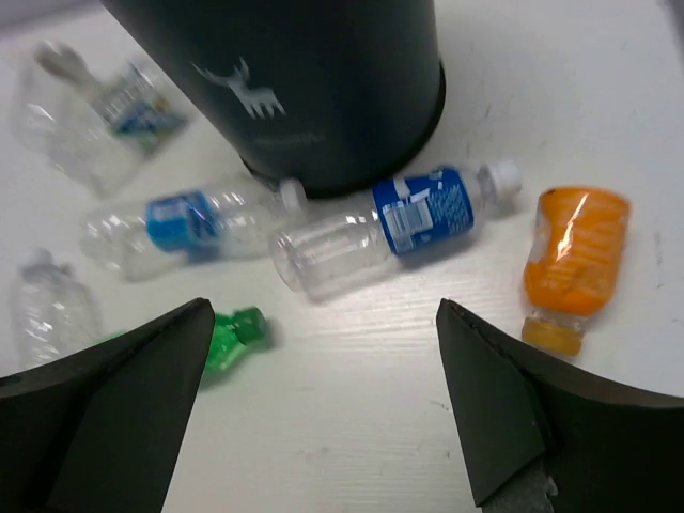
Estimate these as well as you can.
(1) Q: distance between the spot at pixel [379, 128] and the spot at pixel [236, 300] (inches)? Leave out the unit.
Solution: 8.2
(2) Is the gap between the camera and the spot at pixel [236, 300] smaller than 30 inches?
Solution: Yes
(3) Which one is more distant from the lens: the spot at pixel [652, 61] or the spot at pixel [71, 245]?
Solution: spot at pixel [71, 245]
(4) Could you estimate how much farther the spot at pixel [621, 91] is from the camera than the spot at pixel [462, 192] (inches)? Leave out the unit.
Solution: 2.0
(5) depth from camera for the spot at pixel [379, 128]
Answer in inches. Leave out the unit.
Solution: 13.9
(6) Can you measure the spot at pixel [462, 192] to the spot at pixel [71, 245] (inches)? Leave out the unit.
Solution: 17.6
(7) What distance is the spot at pixel [183, 243] from the camera at (inches)? Leave out the unit.
Solution: 15.4
(8) Checking: how far is the spot at pixel [652, 61] from the spot at pixel [183, 243] (inches)? Leave out the unit.
Solution: 17.9
